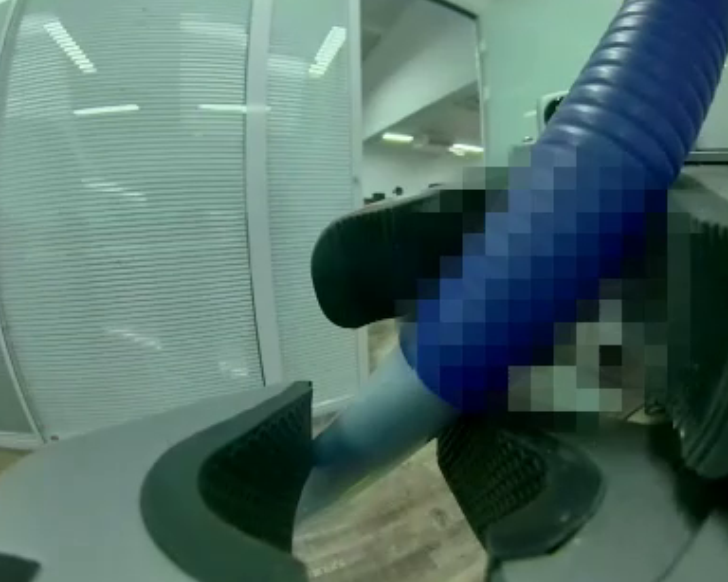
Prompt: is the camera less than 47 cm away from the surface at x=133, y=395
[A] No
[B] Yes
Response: [A]

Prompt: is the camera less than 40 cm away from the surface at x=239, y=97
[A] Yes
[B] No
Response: [B]

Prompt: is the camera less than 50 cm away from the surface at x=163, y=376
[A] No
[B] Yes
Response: [A]

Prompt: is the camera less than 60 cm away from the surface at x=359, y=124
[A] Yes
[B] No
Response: [B]

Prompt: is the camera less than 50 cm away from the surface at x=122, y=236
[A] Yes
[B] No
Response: [B]

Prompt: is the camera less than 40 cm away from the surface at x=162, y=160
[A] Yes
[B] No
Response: [B]

